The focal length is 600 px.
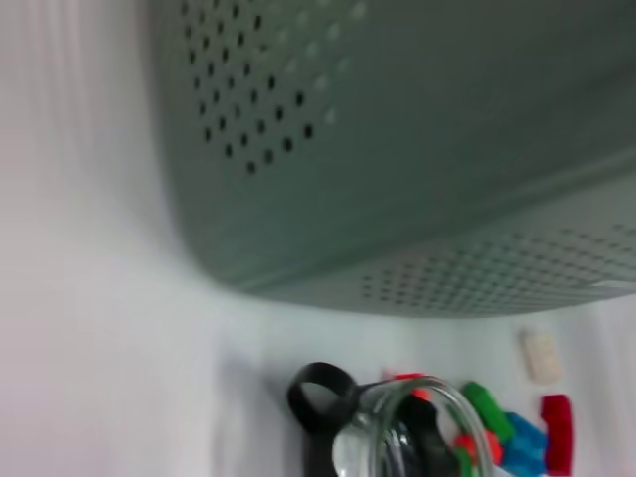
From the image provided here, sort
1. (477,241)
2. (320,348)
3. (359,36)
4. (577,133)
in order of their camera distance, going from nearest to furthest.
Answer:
(577,133) → (359,36) → (477,241) → (320,348)

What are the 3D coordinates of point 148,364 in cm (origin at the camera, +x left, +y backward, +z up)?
(5.8, -21.6, -4.3)

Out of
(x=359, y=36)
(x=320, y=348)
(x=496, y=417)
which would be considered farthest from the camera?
(x=496, y=417)

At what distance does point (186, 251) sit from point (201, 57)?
75 millimetres

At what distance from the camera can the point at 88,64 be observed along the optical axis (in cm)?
23.3

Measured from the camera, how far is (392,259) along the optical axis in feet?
0.61

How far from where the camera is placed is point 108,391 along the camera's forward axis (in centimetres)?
20.4

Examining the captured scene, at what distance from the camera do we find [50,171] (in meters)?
0.21

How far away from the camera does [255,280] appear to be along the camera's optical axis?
0.22 m

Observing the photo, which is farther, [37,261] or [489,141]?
[37,261]

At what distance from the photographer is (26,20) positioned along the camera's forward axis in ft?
0.72

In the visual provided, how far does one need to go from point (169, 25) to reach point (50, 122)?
0.182ft

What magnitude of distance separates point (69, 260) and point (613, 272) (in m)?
0.20

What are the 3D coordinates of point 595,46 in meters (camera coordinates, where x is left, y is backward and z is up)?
(-0.053, -0.114, 0.037)

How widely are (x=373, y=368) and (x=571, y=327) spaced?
0.22 m

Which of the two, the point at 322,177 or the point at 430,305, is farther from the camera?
the point at 430,305

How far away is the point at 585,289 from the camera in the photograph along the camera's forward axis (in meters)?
0.27

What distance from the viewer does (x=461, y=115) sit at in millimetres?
137

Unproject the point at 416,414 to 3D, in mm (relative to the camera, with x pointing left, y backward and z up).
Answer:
(-43, -249, -70)

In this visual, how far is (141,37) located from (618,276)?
0.22 metres

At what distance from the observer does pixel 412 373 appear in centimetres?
31.8

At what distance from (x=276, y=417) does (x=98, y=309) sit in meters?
0.09

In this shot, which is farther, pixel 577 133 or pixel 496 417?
pixel 496 417
